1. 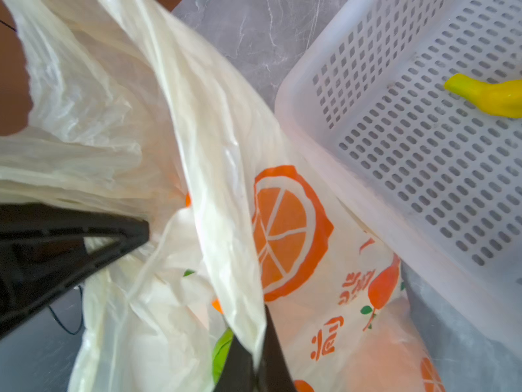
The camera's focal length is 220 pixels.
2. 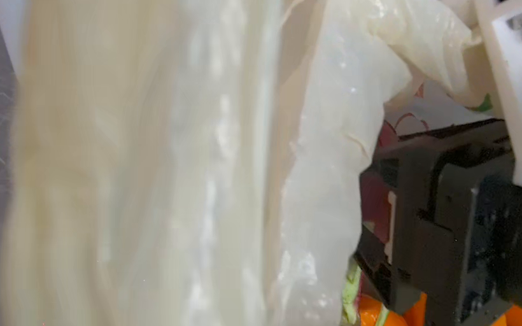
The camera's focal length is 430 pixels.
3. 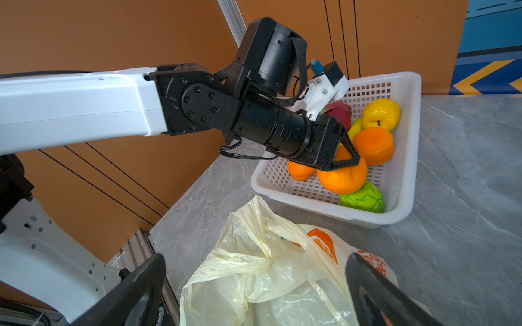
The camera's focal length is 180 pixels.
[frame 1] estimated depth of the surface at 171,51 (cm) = 6.3
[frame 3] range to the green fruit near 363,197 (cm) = 29.5
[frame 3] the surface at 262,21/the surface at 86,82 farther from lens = surface at 262,21
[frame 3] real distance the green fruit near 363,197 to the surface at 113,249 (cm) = 72.5
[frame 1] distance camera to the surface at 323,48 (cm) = 17.6
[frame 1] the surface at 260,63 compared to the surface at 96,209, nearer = surface at 96,209
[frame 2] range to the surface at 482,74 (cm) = 14.8
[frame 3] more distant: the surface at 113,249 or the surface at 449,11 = surface at 113,249
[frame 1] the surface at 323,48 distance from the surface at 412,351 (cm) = 24.2
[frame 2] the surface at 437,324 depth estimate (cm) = 14.9
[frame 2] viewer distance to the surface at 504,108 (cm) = 14.0
